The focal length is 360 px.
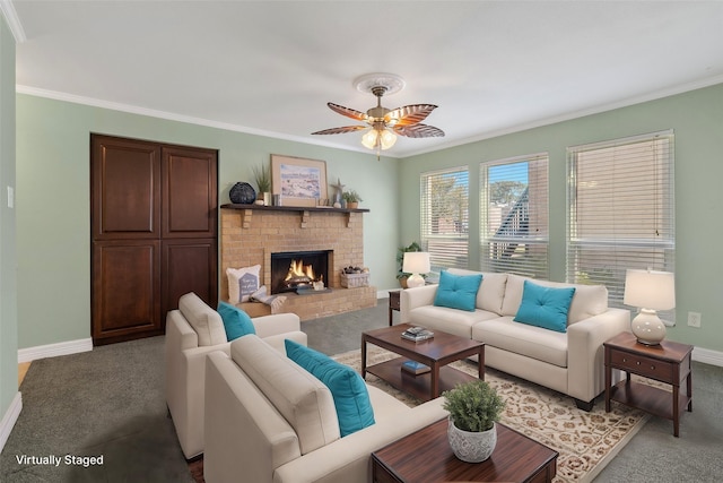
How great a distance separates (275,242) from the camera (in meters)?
5.18

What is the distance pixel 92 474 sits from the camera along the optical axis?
74.5 inches

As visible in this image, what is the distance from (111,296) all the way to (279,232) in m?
2.16

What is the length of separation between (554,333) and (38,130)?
17.3 ft

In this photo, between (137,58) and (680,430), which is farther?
(137,58)

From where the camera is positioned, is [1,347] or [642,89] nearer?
[1,347]

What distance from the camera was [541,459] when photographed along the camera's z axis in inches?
46.3

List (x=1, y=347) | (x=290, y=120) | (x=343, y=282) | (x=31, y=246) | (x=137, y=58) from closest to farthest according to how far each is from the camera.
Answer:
(x=1, y=347) < (x=137, y=58) < (x=31, y=246) < (x=290, y=120) < (x=343, y=282)

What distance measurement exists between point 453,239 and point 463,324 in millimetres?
2660

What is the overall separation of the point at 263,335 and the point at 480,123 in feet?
12.6

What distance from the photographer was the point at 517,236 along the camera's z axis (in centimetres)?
493

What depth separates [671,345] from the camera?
2.52 meters

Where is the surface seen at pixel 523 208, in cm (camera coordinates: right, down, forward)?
(222, -45, 487)

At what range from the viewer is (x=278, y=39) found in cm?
262

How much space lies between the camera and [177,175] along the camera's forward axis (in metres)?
4.45

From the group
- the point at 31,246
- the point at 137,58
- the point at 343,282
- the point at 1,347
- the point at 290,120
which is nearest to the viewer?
the point at 1,347

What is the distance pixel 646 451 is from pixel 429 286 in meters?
2.37

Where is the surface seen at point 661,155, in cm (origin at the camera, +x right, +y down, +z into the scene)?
(307, -88, 365)

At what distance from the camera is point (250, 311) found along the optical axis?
4.67 meters

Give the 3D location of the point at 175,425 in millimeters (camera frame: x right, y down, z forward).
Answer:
(-1163, 1152, 2229)

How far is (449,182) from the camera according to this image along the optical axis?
5.90 meters

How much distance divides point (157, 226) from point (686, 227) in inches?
225

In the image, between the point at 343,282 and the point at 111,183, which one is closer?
the point at 111,183
